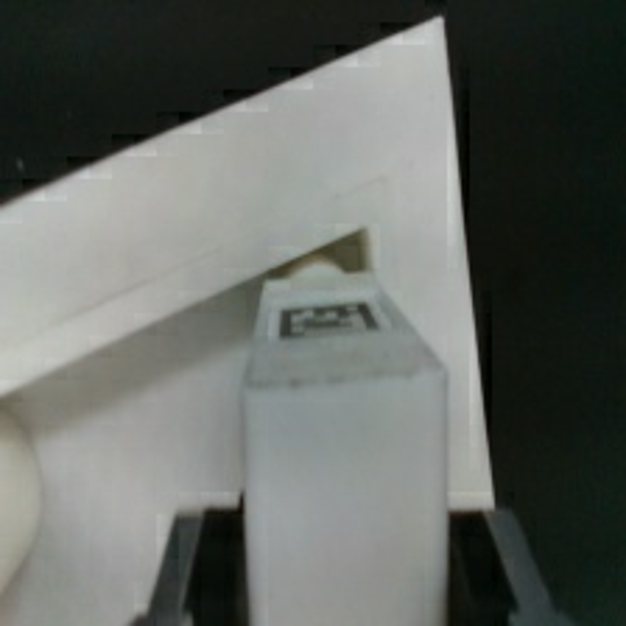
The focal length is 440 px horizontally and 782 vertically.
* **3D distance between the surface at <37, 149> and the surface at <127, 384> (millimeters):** 52
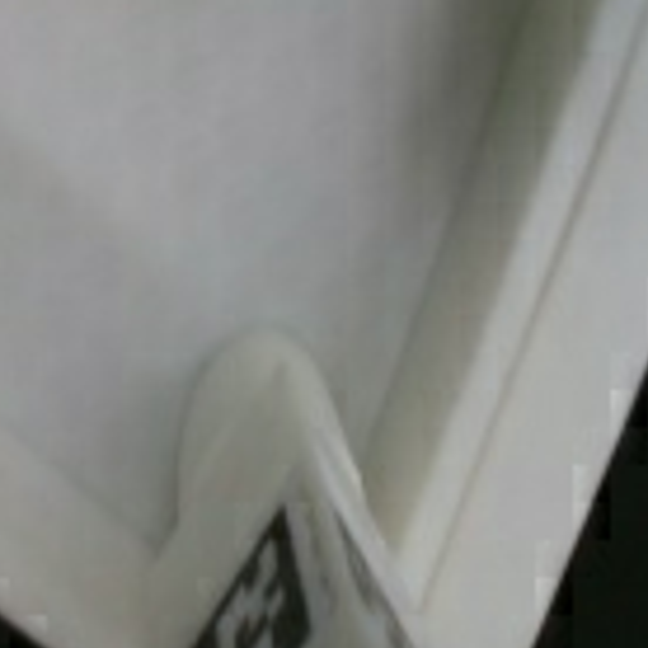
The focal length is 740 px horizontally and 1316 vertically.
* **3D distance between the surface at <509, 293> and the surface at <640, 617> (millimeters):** 75
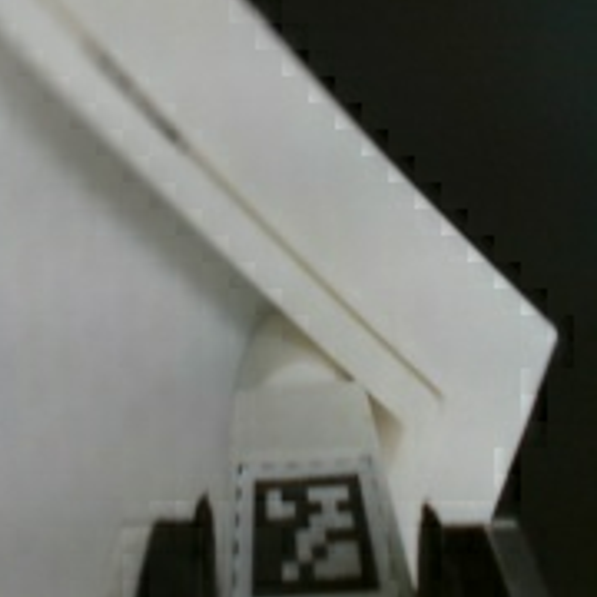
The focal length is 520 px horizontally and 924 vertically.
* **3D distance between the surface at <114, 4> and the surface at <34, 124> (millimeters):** 40
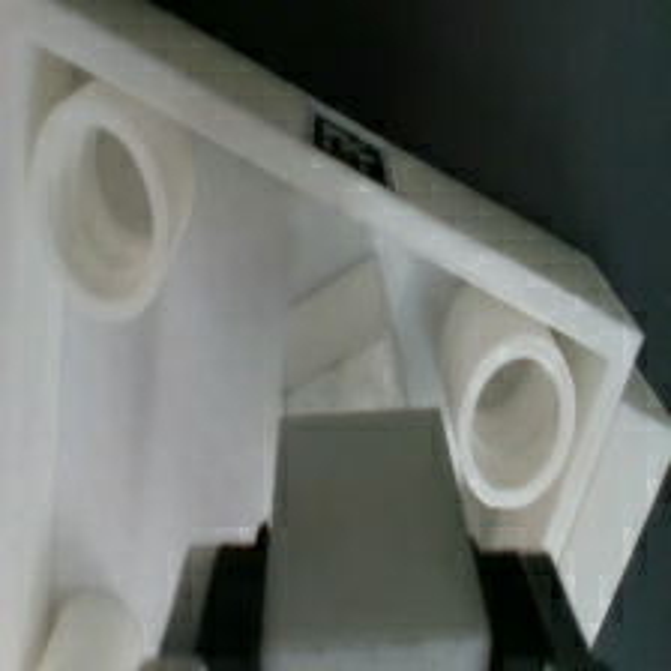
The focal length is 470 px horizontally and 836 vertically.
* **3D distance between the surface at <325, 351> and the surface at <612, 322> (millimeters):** 78
